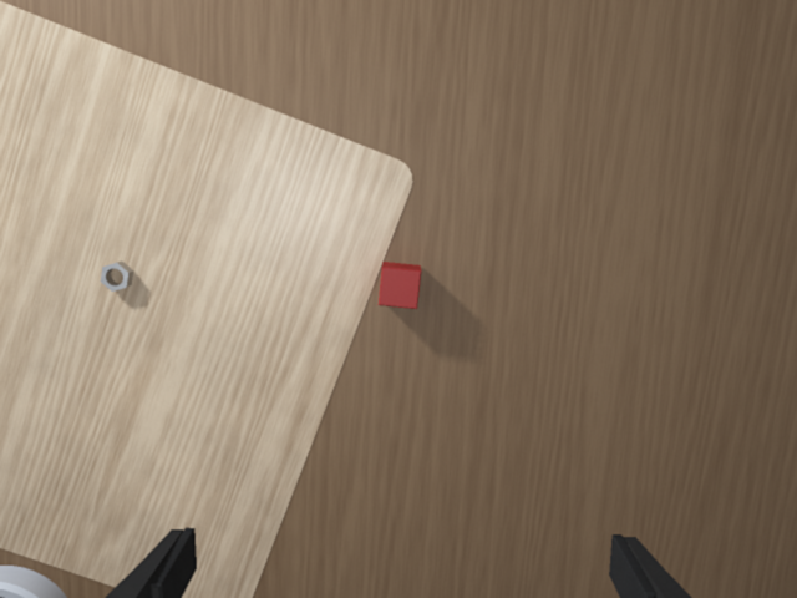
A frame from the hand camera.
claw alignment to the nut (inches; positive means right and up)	(-7, 0)
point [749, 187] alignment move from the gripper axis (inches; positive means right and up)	(8, 2)
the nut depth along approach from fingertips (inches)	12
